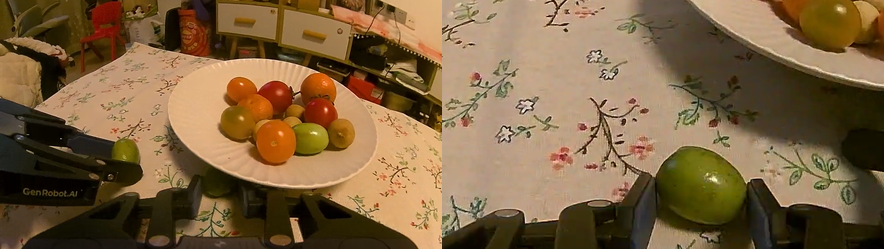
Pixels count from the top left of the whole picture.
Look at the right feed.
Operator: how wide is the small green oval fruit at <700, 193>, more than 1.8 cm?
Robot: Yes.
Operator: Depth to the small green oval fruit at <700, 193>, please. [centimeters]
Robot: Roughly 14.2 cm from the viewpoint.
